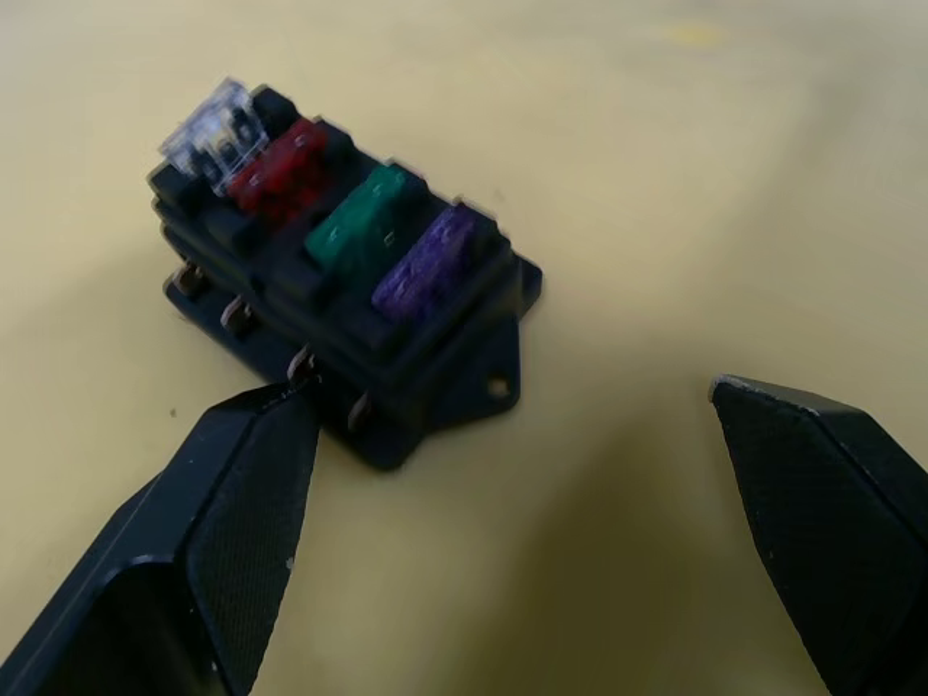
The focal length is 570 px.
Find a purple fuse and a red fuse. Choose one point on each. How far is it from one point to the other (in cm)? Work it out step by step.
Purple fuse: at (411, 290), depth ≈ 9.2 cm
Red fuse: at (284, 180), depth ≈ 10.7 cm
Gap across the image ≈ 3.4 cm
Depth gap = 10.7 − 9.2 = 1.5 cm
Total distance = √(gap across the image² + depth gap²) = √(3.4² + 1.5²) = 3.7 cm
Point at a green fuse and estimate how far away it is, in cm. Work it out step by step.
Position in the image: (355, 245)
Edge pixels: (343, 200), (397, 254)
Span in pixels = √((397 − 343)² + (254 − 200)²) = 76 px
Actual span ≈ 1.3 cm
Depth = focal length × actual span / span in pixels = 570 × 1.3 / 76 = 9.8 cm
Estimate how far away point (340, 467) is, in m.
0.11
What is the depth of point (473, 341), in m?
0.10
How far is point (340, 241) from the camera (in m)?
0.09
